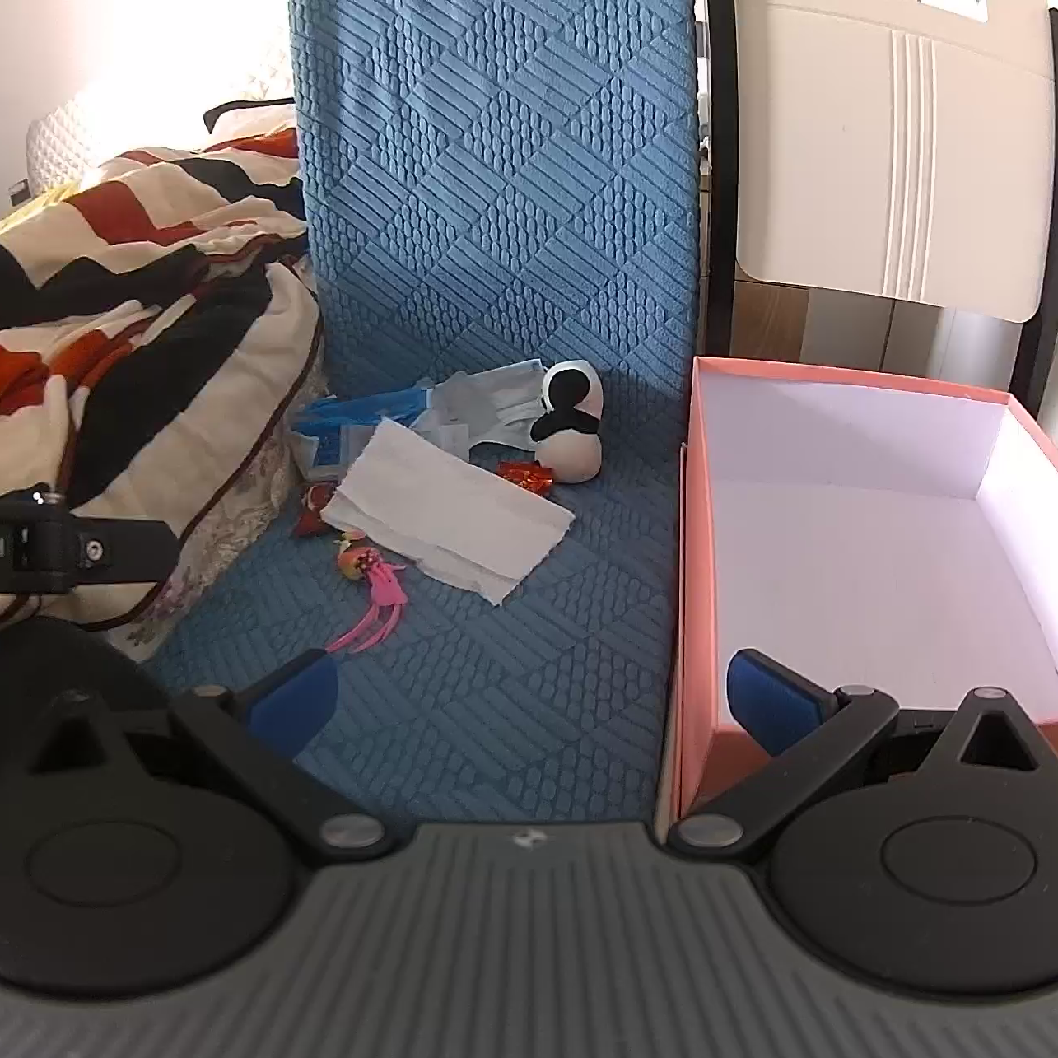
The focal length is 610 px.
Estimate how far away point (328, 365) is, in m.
0.595
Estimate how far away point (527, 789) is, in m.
0.323
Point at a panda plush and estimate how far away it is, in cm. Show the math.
Location: (566, 436)
Opposite edges: (564, 482), (568, 361)
Apparent size = sqrt((568 - 564)^2 + (482 - 361)^2) = 121 px
Actual size: about 10.4 cm
Depth = focal length * actual size / apparent size = 610 * 10.4 / 121 = 52.4 cm
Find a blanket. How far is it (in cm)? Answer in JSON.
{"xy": [118, 351], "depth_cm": 43.8}
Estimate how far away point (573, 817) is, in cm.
30.7
